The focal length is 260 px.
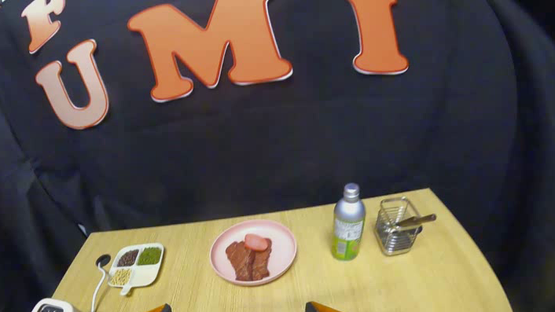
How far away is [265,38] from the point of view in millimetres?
573

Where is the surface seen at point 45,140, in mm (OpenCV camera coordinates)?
(-862, -130, 694)

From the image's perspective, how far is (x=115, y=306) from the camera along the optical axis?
41.2 centimetres

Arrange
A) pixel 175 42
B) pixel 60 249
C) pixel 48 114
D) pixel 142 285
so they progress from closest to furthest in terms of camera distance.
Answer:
pixel 142 285
pixel 175 42
pixel 48 114
pixel 60 249

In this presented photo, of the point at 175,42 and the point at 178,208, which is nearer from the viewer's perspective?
the point at 175,42

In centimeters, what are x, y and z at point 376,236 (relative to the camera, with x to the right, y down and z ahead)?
(25.0, 21.2, 57.6)

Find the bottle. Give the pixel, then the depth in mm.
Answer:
(347, 228), 459 mm

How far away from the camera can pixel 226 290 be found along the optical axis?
46.7 centimetres

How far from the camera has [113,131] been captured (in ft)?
2.29

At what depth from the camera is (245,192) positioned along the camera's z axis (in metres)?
0.79

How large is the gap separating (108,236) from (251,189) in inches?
21.16

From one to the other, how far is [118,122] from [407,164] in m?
0.88

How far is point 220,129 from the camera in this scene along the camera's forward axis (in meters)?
0.69

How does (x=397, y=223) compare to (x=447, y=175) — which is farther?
(x=447, y=175)

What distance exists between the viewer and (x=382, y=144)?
69.4 centimetres

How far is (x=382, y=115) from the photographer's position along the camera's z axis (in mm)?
657

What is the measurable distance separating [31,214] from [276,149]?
39.76 inches

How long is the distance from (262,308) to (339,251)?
210mm
